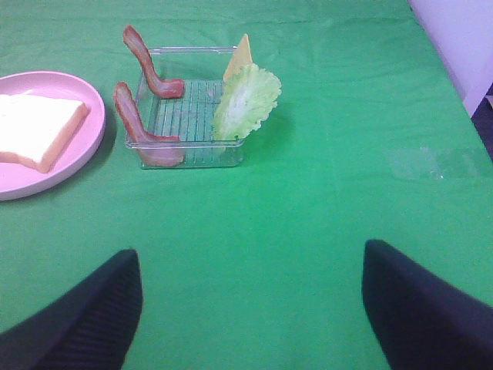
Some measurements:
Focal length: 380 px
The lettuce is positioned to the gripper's right.
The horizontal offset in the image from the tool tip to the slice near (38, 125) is 23.5 centimetres to the left.
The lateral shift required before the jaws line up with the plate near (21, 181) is 24.3 centimetres to the left.
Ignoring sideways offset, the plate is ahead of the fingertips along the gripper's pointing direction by 30.2 centimetres.
